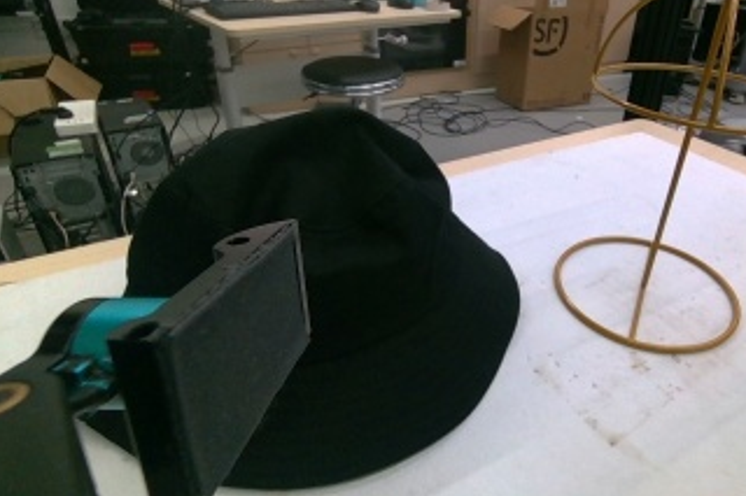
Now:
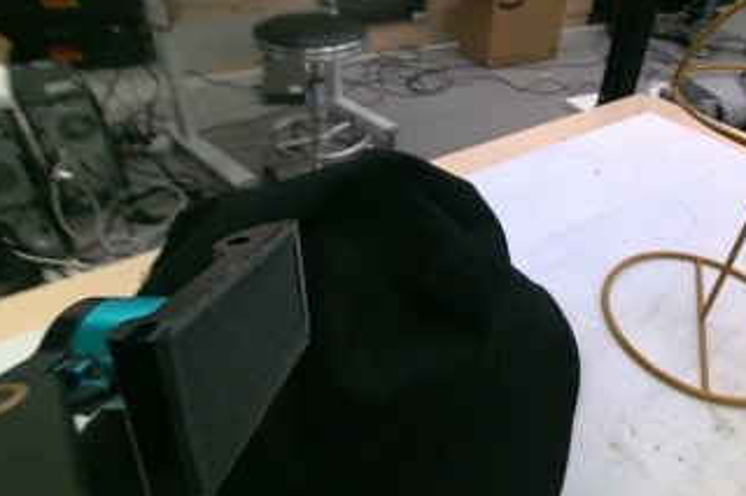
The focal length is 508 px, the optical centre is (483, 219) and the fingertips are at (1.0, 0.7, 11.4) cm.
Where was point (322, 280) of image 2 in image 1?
[287, 192]
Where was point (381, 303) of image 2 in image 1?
[331, 215]
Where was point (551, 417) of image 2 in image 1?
[481, 341]
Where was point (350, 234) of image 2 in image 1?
[313, 163]
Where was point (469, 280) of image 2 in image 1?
[399, 200]
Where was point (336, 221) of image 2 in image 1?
[297, 152]
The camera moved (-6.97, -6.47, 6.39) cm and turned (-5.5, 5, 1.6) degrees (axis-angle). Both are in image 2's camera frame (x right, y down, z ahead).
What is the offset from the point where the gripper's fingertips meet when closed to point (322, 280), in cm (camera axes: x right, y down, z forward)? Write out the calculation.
In image 1: (287, 192)
Lens distortion: small
Corrected for the turn = (287, 192) rotated by (5.5, -5, -1.6) degrees = (231, 147)
Shift in y = 147 - 280 = -133 px
Pixels from centre = 147 - 219 = -72 px
Depth = (focal length · move down - pixels from centre · move ahead) / shift = (508 · (-6.47) - (-72) · 6.39) / (-133) = (-3286.76 - (-460.08)) / (-133) = -2826.68 / (-133) = 21.3 cm
Right of the camera = (x - centre x) · depth / focal length = (322 - 483) · 21.3 / 508 = -6.8 cm
Down from the camera = (y - centre y) · depth / focal length = (280 - 219) · 21.3 / 508 = 2.6 cm
Offset = (right, down, depth) - fingertips = (-6.8, 2.6, 21.3) - (1.0, 0.7, 11.4) = (-7.8, 1.9, 9.9) cm
Between the fingers? no
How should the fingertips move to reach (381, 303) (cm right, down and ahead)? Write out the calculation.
In image 1: (331, 215)
Lens distortion: small
Corrected for the turn = (331, 215) rotated by (5.5, -5, -1.6) degrees = (280, 170)
Shift in y = 170 - 303 = -133 px
Pixels from centre = 170 - 219 = -49 px
Depth = (focal length · move down - pixels from centre · move ahead) / shift = (508 · (-6.47) - (-49) · 6.39) / (-133) = (-3286.76 - (-313.11)) / (-133) = -2973.65 / (-133) = 22.4 cm
Right of the camera = (x - centre x) · depth / focal length = (381 - 483) · 22.4 / 508 = -4.5 cm
Down from the camera = (y - centre y) · depth / focal length = (303 - 219) · 22.4 / 508 = 3.7 cm
Offset = (right, down, depth) - fingertips = (-4.5, 3.7, 22.4) - (1.0, 0.7, 11.4) = (-5.5, 3.0, 11.0) cm
Between the fingers? no
